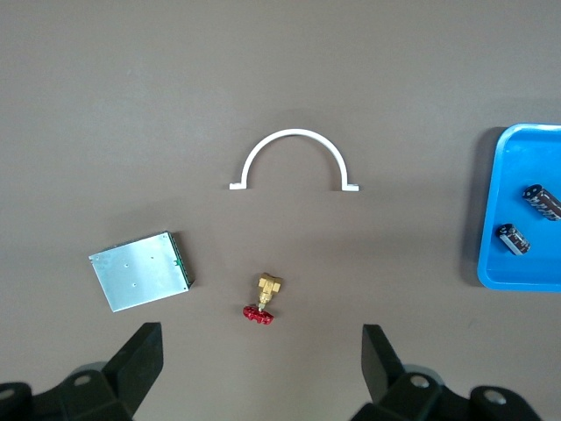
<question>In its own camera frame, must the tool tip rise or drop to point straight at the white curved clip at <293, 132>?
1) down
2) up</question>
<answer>2</answer>
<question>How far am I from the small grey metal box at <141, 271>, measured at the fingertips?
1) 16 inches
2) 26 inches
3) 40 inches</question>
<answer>1</answer>
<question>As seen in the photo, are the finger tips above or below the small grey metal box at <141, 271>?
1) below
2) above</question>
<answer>1</answer>
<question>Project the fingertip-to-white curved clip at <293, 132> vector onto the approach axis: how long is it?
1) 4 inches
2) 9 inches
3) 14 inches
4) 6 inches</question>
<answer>3</answer>
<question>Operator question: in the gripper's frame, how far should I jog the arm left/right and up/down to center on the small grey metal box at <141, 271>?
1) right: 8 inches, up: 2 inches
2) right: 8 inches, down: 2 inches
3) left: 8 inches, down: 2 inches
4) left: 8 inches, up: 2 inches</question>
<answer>3</answer>
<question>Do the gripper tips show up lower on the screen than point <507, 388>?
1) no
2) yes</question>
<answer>1</answer>
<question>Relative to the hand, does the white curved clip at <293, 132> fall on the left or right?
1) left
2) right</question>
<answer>2</answer>
